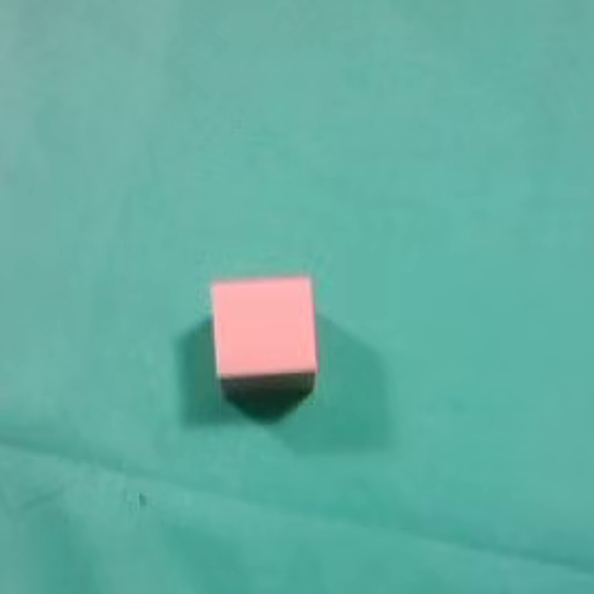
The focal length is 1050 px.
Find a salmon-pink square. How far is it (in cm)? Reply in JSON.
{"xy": [264, 329], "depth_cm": 32.3}
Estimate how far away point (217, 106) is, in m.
0.364
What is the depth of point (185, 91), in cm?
36.4
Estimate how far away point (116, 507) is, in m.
0.342
